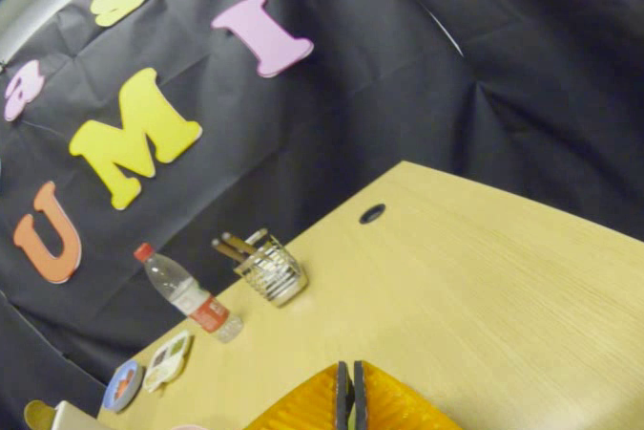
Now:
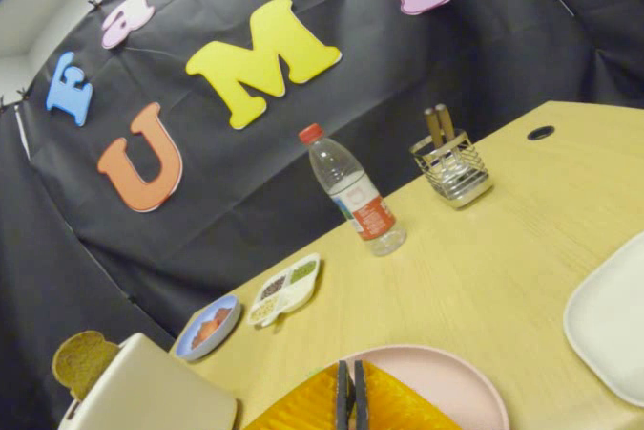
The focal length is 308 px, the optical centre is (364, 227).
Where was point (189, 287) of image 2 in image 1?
[108, 345]
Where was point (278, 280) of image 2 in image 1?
[162, 352]
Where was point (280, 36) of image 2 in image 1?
[145, 113]
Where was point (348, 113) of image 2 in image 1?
[212, 191]
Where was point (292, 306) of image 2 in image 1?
[169, 376]
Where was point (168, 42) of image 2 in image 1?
[54, 118]
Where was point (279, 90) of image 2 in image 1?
[149, 170]
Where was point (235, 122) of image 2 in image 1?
[116, 203]
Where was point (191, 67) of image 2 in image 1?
[73, 148]
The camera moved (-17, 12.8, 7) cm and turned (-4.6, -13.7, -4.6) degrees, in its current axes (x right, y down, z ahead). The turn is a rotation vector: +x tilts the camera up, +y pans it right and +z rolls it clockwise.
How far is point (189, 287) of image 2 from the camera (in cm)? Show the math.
In image 1: (108, 345)
Lens distortion: too large to triangulate
Depth by eye ≈ 85.9 cm
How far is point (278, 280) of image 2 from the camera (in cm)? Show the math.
In image 1: (162, 352)
Lens distortion: too large to triangulate
Depth by eye ≈ 58.7 cm
